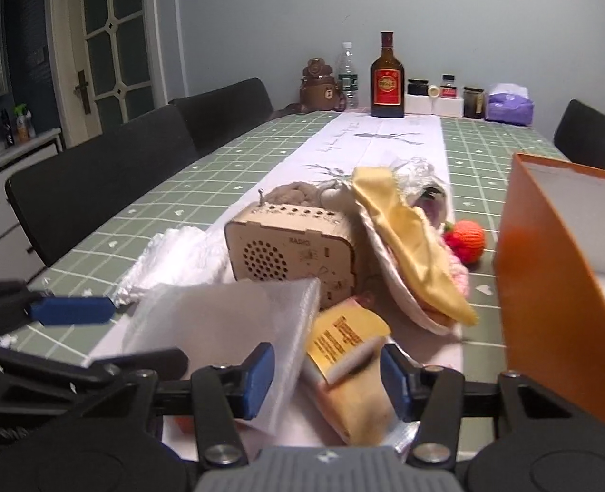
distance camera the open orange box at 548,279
About 16.8 cm

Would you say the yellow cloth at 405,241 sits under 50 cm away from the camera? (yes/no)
Yes

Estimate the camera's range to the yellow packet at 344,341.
About 20.4 cm

